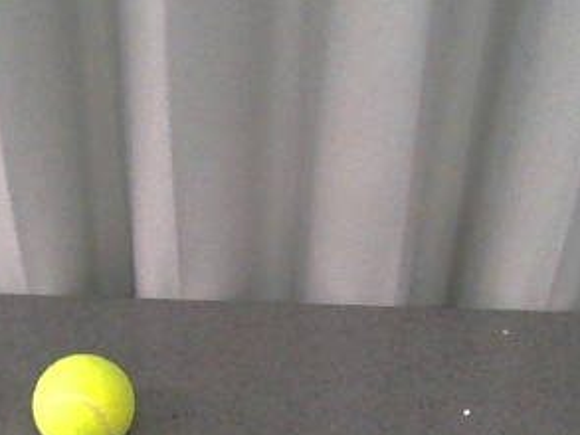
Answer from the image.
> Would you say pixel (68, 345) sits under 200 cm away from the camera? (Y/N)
Y
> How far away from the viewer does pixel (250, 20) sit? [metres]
Roughly 0.647 m
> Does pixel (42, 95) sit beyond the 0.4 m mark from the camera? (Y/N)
Y
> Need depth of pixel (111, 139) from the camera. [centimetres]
Roughly 68.9 cm
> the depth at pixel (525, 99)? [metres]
Roughly 0.679 m
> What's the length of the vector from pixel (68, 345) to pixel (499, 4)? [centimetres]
Roughly 44.4 cm
